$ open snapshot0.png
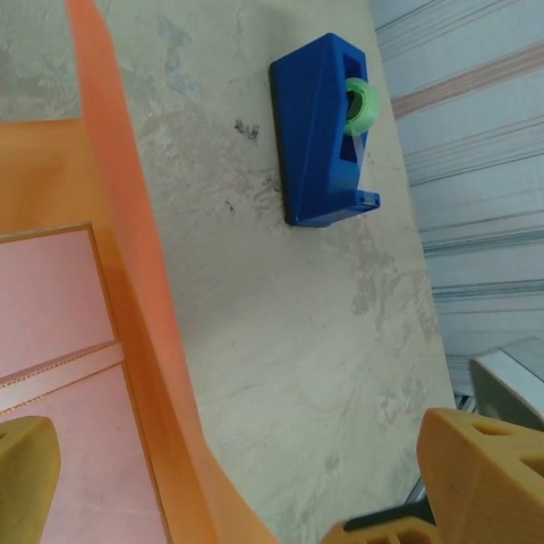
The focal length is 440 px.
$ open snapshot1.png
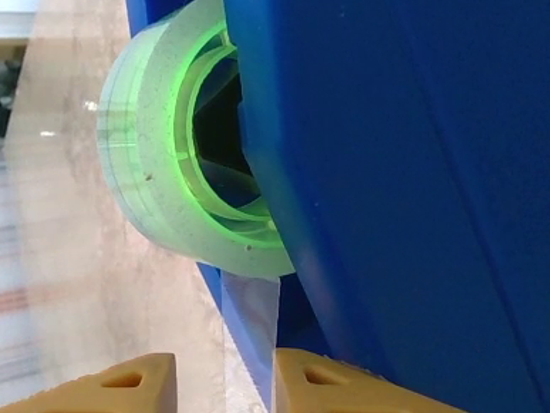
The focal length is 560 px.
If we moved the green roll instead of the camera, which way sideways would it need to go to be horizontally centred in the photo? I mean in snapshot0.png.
Left.

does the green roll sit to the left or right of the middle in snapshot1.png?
Left.

